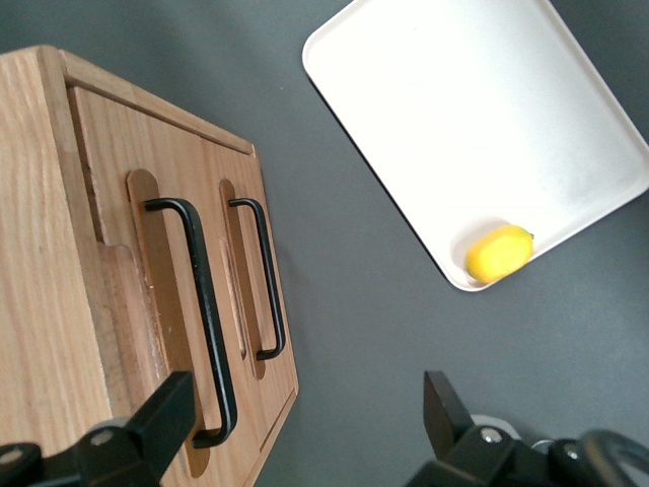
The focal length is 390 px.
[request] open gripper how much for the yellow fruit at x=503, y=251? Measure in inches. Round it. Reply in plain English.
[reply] About 2 inches across.
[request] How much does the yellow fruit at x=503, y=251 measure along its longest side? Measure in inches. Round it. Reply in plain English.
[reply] It's about 3 inches long.
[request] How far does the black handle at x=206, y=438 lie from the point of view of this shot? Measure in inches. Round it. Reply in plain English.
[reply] Roughly 10 inches.
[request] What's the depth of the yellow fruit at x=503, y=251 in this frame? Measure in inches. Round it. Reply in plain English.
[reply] The yellow fruit at x=503, y=251 sits about 17 inches away.
